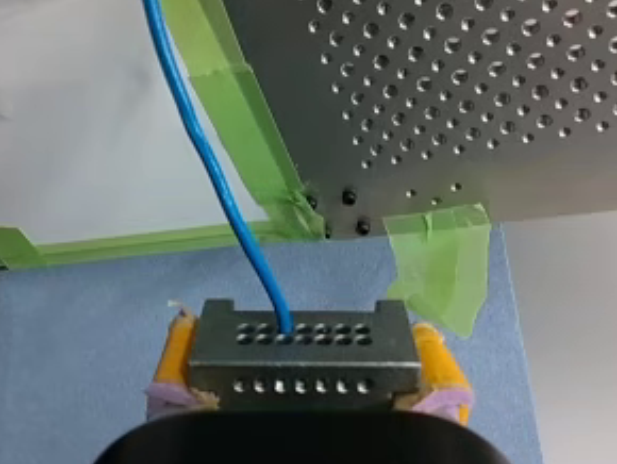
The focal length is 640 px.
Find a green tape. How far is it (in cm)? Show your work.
Position in the image: (439, 239)
Opposite edges: (436, 211), (442, 324)
Apparent size = √((442 - 436)² + (324 - 211)²) = 113 px
Real size ≈ 7.9 cm
Depth = focal length × real size / apparent size = 640 × 7.9 / 113 = 44.7 cm
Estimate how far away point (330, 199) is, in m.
0.454
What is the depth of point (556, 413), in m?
0.662
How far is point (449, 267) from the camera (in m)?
0.455
